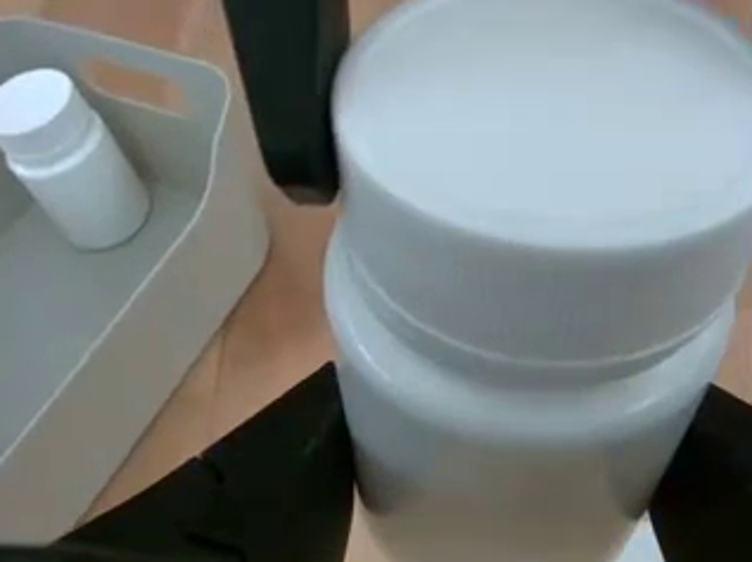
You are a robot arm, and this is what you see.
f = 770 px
Lengthwise, the bottle at pixel (41, 122) comes in at around 7.7 centimeters.
Of the bottle at pixel (41, 122) and the white cap at pixel (568, 112), the lower depth value goes to the white cap.
From the image, the width of the bottle at pixel (41, 122) is estimated at 3.7 centimeters.
distance from the white cap at pixel (568, 112) to the bottle at pixel (41, 122) is roughly 26.7 centimeters
